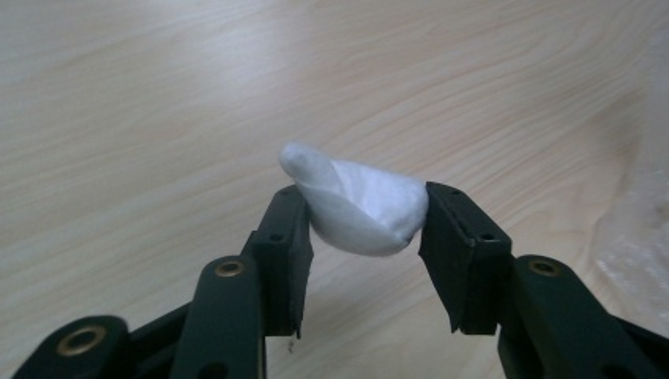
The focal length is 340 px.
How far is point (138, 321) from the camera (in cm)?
13.8
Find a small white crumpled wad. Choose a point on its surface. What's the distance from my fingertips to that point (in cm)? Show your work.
Where the fingertips would meet: pixel (363, 212), depth ≈ 11.4 cm
Small white crumpled wad: pixel (358, 207), depth ≈ 9.3 cm
Forward = object depth − fingertip depth = 9.3 − 11.4 = -2.1 cm
Right of the fingertips ≈ -0.3 cm
Down from the fingertips ≈ -0.3 cm
Distance = √(forward² + right² + down²) = √((-2.1)² + (-0.3)² + (-0.3)²) = 2.1 cm
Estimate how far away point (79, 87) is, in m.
0.197
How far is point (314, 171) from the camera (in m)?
0.093
